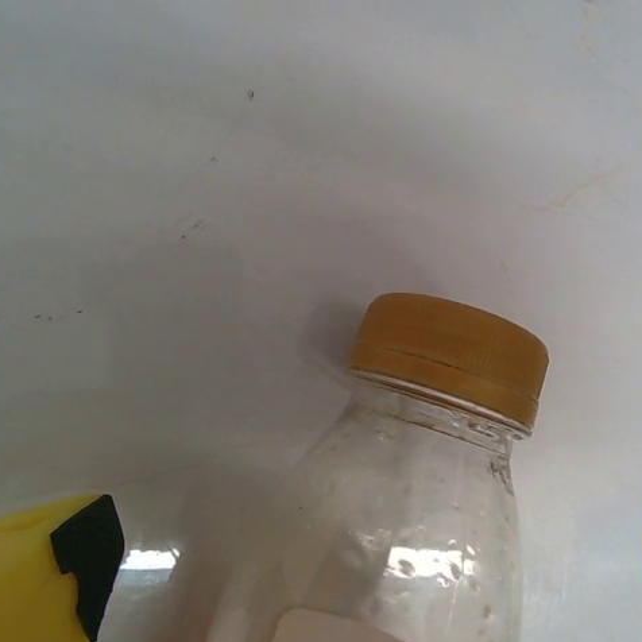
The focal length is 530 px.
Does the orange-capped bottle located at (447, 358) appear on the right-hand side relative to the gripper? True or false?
true

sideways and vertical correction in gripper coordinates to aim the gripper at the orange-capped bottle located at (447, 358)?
Right: 0.012 m; up: 0.023 m.

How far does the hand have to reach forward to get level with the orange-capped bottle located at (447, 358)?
About 0.018 m.

